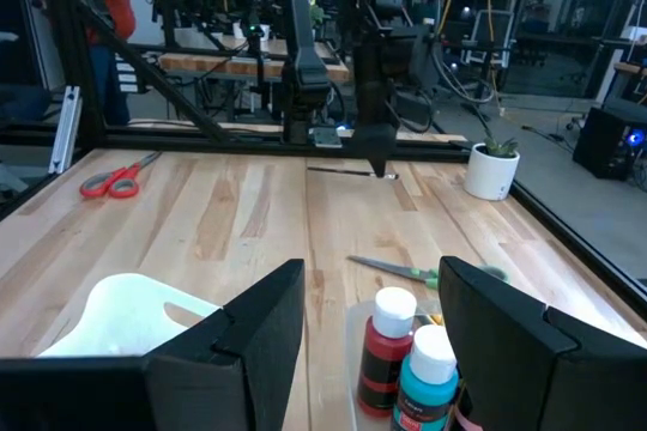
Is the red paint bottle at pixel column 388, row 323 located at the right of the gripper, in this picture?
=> Yes
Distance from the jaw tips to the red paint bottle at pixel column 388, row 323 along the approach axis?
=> 10.7 centimeters
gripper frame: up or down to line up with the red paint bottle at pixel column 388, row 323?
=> Down
